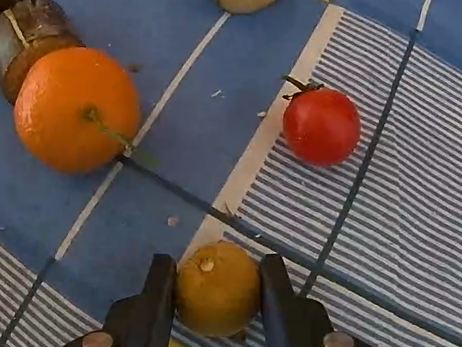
If the tomato at pixel (321, 125) and the small yellowish fruit at pixel (219, 297) traded places, would the small yellowish fruit at pixel (219, 297) then be on the right or left of the tomato at pixel (321, 125) in the photo? right
Viewing this image upside down (turned, not mirrored), which side of the small yellowish fruit at pixel (219, 297) is the tomato at pixel (321, 125) on, left or right? left
Which of the small yellowish fruit at pixel (219, 297) or the tomato at pixel (321, 125) leaves more empty space between itself and the bottom of the image? the tomato
